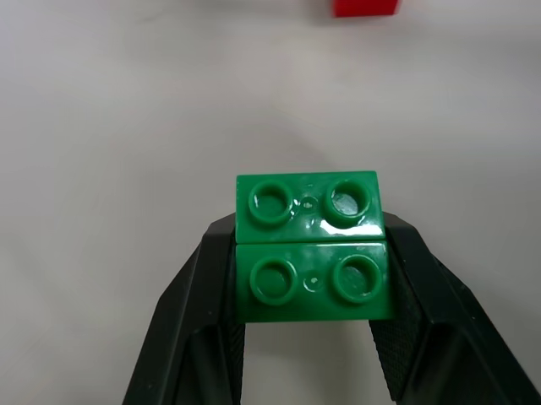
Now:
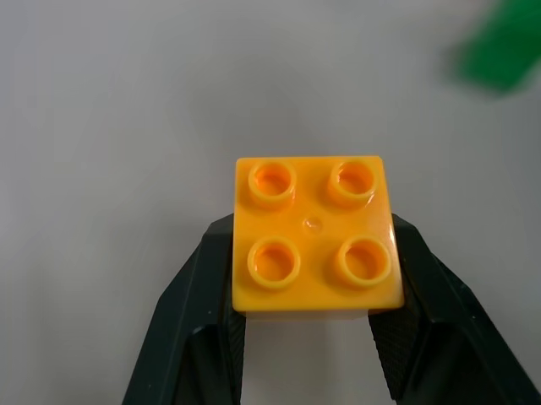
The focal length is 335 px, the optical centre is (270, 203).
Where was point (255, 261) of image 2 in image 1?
moved
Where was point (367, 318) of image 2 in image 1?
on the gripper
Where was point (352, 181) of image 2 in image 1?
moved
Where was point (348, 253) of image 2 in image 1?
moved
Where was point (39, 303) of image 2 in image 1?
out of view
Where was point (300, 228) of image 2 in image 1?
moved
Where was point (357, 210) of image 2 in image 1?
moved
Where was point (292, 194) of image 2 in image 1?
moved
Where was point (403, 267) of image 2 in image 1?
on the gripper
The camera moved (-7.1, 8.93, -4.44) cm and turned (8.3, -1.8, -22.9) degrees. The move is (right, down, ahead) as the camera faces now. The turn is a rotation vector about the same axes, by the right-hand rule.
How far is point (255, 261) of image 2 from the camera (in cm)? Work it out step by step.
Same point in image 1: it moved, so can't triangulate
Estimated depth ≈ 6.7 cm
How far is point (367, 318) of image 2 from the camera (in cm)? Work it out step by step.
Same point in image 1: it moves with the camera, so can't triangulate
Estimated depth ≈ 8.1 cm
